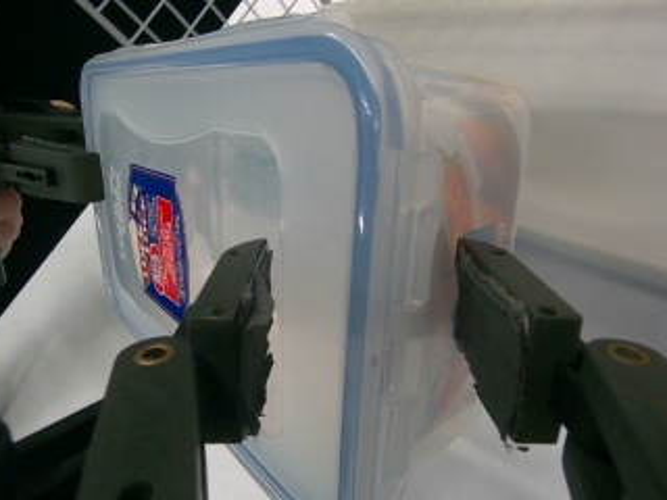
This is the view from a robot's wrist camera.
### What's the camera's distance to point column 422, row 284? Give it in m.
roughly 0.093 metres

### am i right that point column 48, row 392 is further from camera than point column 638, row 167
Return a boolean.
true

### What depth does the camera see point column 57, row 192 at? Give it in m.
roughly 0.198 metres

